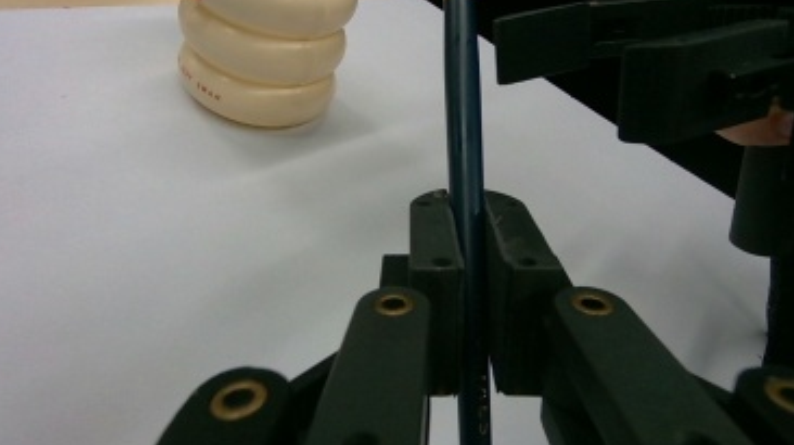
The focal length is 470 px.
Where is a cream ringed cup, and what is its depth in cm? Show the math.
Pixel: (265, 35)
Opposite edges: (183, 32), (343, 32)
Size in pixels = 343 - 183 = 160 px
Actual size ≈ 9.2 cm
Distance = focal length * actual size / size in pixels = 470 * 9.2 / 160 = 27.0 cm
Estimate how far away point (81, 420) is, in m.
0.161
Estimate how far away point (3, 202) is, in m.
0.210
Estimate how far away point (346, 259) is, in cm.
25.1
